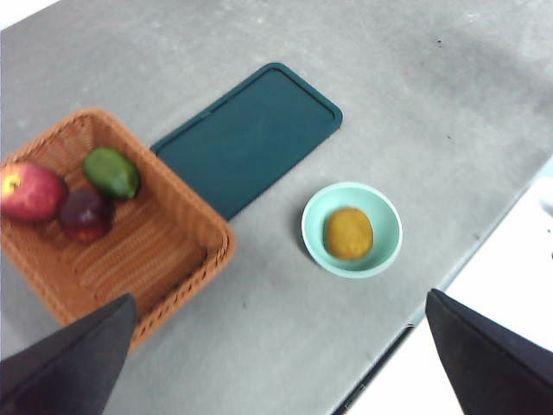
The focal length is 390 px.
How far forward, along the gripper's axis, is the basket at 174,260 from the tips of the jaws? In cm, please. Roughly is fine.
roughly 33 centimetres

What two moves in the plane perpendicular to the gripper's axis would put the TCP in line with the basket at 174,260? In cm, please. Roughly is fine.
left by 14 centimetres / down by 16 centimetres

